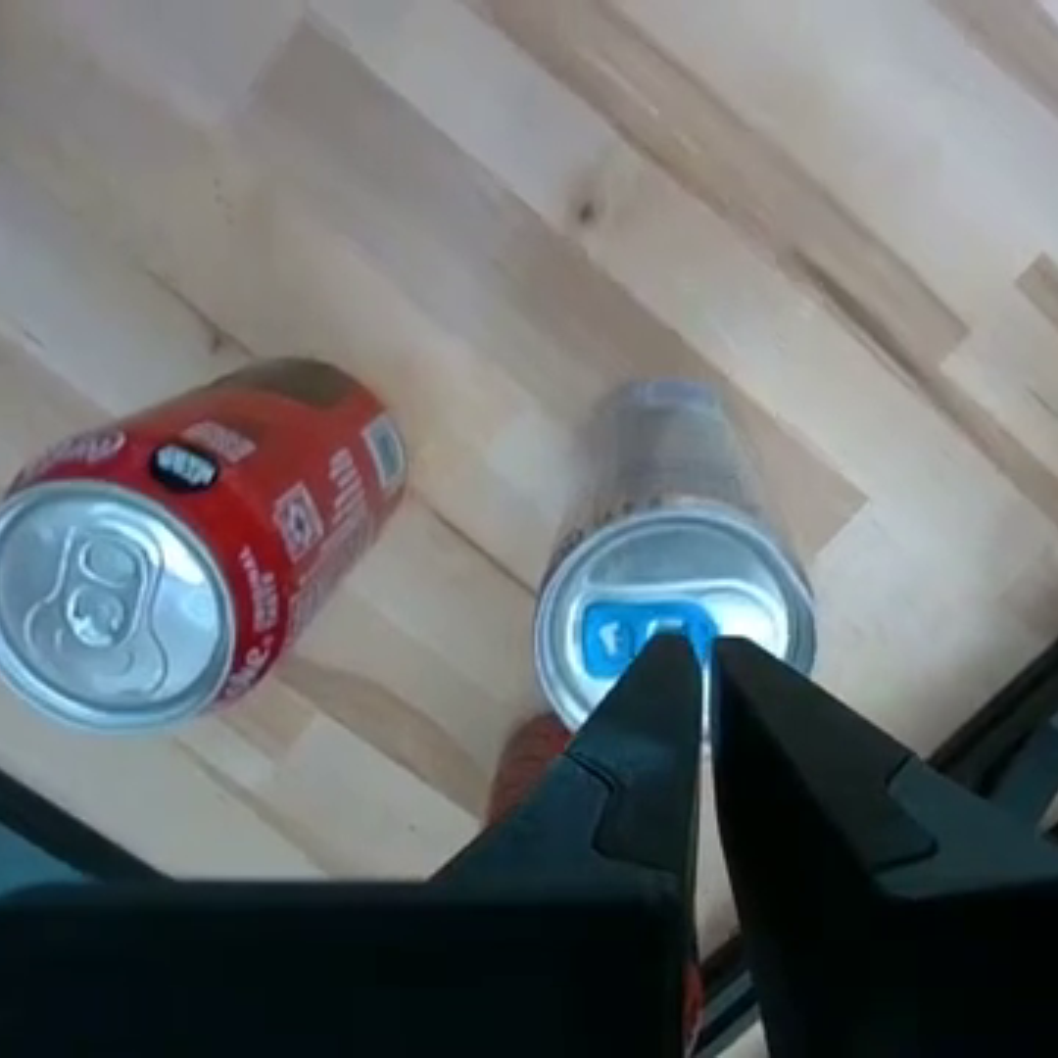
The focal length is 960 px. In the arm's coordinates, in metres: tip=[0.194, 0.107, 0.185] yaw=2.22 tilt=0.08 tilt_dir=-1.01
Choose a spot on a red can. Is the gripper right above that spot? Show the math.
Red can: at (166, 559)
Where the gripper would land: (718, 489)
Gap right in the picture ≈ -0.108 m
Gap up in the picture ≈ -0.018 m
Picture right, in the arm's axes = (cos(yaw), sin(yaw)) = (cos(2.22), sin(2.22)) = (-0.605, 0.797)
Picture up, in the arm's axes = (-sin(yaw), cos(yaw)) = (-0.797, -0.605)
Move = gap right × picture right + gap up × picture up = -0.108 × (-0.605, 0.797) + (-0.018) × (-0.797, -0.605) = (0.080, -0.075) m
Target = tip + move = (0.194, 0.107) + (0.080, -0.075) = (0.274, 0.032) m
Distance to move = √(0.080² + (-0.075)²) = 0.110 m
Lined up (within 0.02 m)? 0.110 ≥ 0.02, so no
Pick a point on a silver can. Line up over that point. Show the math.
Silver can: at (674, 603)
Where the gripper would land: (718, 489)
Gap right in the picture ≈ -0.007 m
Gap up in the picture ≈ -0.020 m
Picture right, in the arm's axes = (cos(yaw), sin(yaw)) = (cos(2.22), sin(2.22)) = (-0.605, 0.797)
Picture up, in the arm's axes = (-sin(yaw), cos(yaw)) = (-0.797, -0.605)
Move = gap right × picture right + gap up × picture up = -0.007 × (-0.605, 0.797) + (-0.020) × (-0.797, -0.605) = (0.020, 0.007) m
Target = tip + move = (0.194, 0.107) + (0.020, 0.007) = (0.214, 0.114) m
Distance to move = √(0.020² + 0.007²) = 0.021 m
Lined up before the move (within 0.02 m)? 0.021 ≥ 0.02, so no
